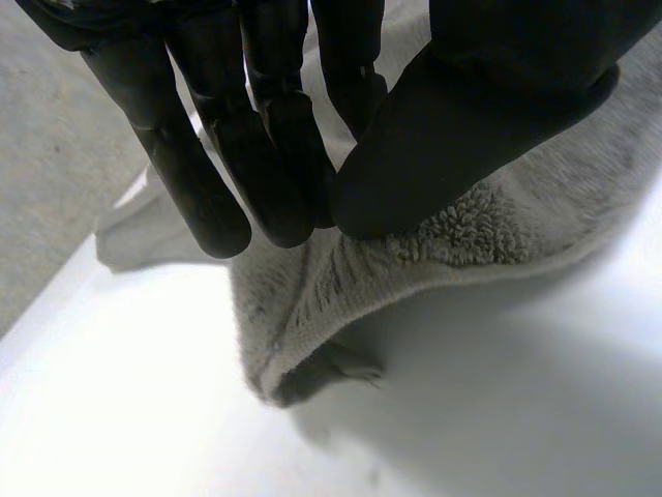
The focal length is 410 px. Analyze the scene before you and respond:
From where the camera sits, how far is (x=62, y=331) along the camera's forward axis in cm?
40.8

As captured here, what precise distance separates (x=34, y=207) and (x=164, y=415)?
464 mm

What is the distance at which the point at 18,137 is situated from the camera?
0.519m

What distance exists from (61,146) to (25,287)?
20.1 cm

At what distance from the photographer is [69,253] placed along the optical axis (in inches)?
22.81

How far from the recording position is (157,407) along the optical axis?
0.239 metres

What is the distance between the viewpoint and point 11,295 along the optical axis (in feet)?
1.805

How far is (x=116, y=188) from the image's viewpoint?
597 millimetres

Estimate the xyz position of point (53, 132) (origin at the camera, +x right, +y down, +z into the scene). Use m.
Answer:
(-0.373, -0.161, 0.539)

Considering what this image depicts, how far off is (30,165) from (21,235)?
3.76 inches

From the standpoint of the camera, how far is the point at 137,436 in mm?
233

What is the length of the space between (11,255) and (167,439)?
478 millimetres

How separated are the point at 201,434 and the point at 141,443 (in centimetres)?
4.6

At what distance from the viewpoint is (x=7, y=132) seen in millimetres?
512

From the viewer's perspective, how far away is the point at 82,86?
54.7cm

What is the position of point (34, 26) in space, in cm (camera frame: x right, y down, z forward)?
(-37.3, -28.3, 50.6)

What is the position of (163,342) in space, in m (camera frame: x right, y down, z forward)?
(-0.115, 0.062, 0.277)

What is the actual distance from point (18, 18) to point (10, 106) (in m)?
0.105
